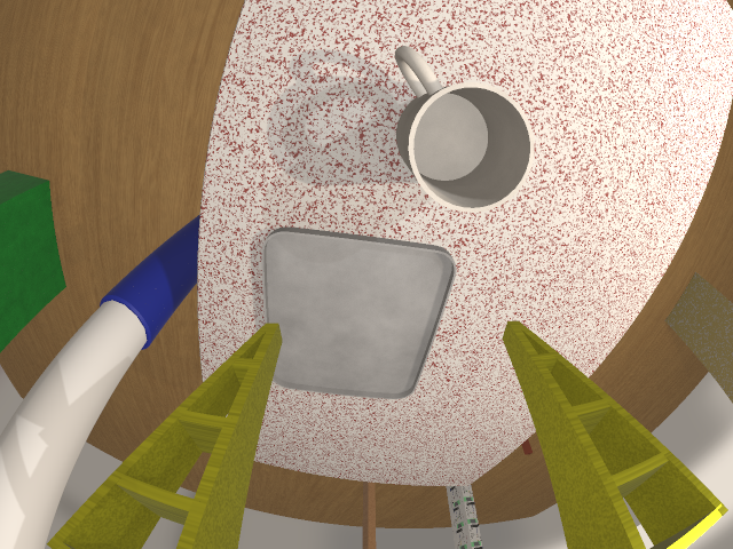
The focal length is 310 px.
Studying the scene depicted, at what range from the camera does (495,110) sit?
18.2 centimetres

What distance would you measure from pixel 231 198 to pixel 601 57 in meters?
0.373

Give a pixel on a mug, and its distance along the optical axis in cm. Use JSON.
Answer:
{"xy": [462, 138], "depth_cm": 22.6}

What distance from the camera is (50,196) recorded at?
3.367ft

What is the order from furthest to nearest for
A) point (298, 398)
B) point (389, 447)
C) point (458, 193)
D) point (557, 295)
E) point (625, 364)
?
point (625, 364) > point (389, 447) > point (298, 398) > point (557, 295) > point (458, 193)

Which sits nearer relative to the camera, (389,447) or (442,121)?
(442,121)

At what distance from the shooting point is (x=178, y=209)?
1.116 metres

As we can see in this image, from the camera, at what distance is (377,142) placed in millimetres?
233

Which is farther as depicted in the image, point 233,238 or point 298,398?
point 298,398

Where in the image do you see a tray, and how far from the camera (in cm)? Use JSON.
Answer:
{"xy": [353, 310], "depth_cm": 31.3}

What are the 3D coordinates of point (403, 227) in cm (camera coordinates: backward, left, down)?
(-27.1, -3.3, -4.2)

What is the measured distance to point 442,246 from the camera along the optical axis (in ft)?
0.918

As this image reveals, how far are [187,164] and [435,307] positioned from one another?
1.149 metres

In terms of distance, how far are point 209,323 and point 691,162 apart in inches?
24.80

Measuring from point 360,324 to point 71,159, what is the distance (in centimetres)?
168.0

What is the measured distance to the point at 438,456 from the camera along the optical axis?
48.8 cm

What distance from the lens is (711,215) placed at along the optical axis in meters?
1.051

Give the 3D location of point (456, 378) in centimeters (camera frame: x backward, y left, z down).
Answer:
(-37.2, -11.5, 13.3)

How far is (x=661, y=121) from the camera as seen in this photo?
19.8 cm
